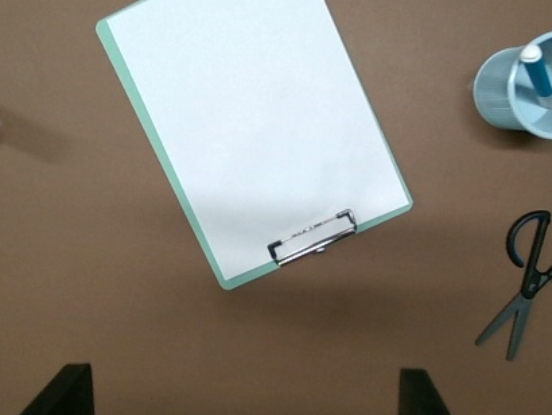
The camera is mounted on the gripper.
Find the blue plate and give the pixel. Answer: I don't see any blue plate in this image.
What's the distance to the scissors from the camera position (millimetres)? Reply in plain English. Answer: About 539 mm from the camera.
Where in the image do you see a blue marker, and how far from the camera (in millimetres)? Answer: (535, 74), 435 mm
Distance of the spot at pixel (233, 373) from the lens (millimetres)? Reply in plain English. Answer: 579 mm.
Is there a clipboard in this image? Write 1 for yes and 0 for no. Answer: 1
